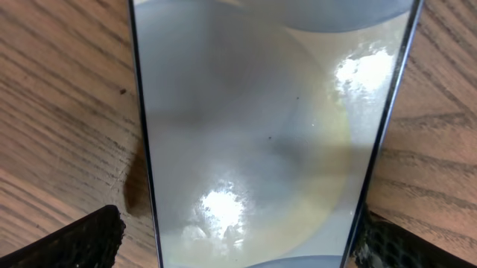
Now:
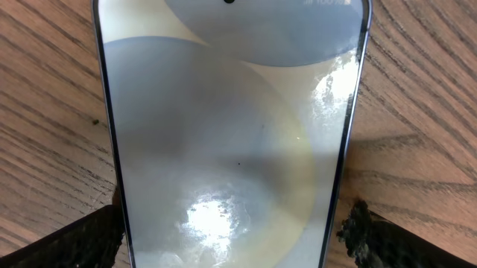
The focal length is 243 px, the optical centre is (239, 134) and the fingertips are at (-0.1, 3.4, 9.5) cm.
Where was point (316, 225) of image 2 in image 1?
[343, 213]
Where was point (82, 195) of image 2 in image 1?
[108, 166]
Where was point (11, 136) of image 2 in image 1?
[40, 105]
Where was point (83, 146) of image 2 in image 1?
[110, 117]
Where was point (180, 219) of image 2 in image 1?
[205, 193]
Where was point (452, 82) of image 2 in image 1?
out of view
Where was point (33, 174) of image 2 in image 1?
[61, 144]
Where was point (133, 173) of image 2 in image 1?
[159, 145]
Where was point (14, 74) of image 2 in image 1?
[43, 40]
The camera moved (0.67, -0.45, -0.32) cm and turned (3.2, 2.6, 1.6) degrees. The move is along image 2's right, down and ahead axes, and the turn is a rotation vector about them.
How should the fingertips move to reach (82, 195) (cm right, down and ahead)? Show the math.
In image 1: (108, 166)
Lens distortion: small, but the shift is too small to rely on once the turn is undone
Depth by eye ≈ 9.5 cm
Right of the camera = (x - centre x) · depth / focal length = (82 - 239) · 9.5 / 243 = -6.1 cm
Down from the camera = (y - centre y) · depth / focal length = (195 - 134) · 9.5 / 243 = 2.4 cm
Offset = (right, down, depth) - fingertips = (-6.1, 2.4, 9.5) - (-0.1, 3.4, 9.5) = (-6.0, -1.0, 0.0) cm
Between the fingers? no
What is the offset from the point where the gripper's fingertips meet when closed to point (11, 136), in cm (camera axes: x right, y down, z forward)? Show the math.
In image 1: (40, 105)
Lens distortion: small
Without the rotation = (40, 105) rotated by (-3.2, -2.6, -1.6) degrees = (21, 124)
Parallax in y = 124 - 136 = -12 px
Pixels from centre = 124 - 134 = -10 px
Depth = (focal length · move down - pixels from centre · move ahead) / parallax = (243 · (-0.45) - (-10) · (-0.32)) / (-12) = (-109.35 - 3.2) / (-12) = -112.55 / (-12) = 9.4 cm
Right of the camera = (x - centre x) · depth / focal length = (11 - 239) · 9.4 / 243 = -8.8 cm
Down from the camera = (y - centre y) · depth / focal length = (136 - 134) · 9.4 / 243 = 0.1 cm
Offset = (right, down, depth) - fingertips = (-8.8, 0.1, 9.4) - (-0.1, 3.4, 9.5) = (-8.7, -3.3, -0.1) cm
Between the fingers? no
